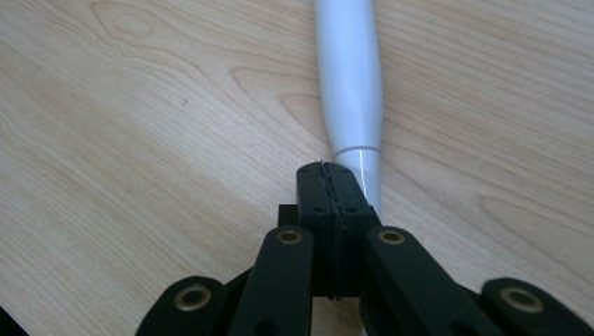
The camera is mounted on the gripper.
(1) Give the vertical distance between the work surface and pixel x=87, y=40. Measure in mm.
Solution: 0 millimetres
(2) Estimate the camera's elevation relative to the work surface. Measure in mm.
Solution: 118 millimetres
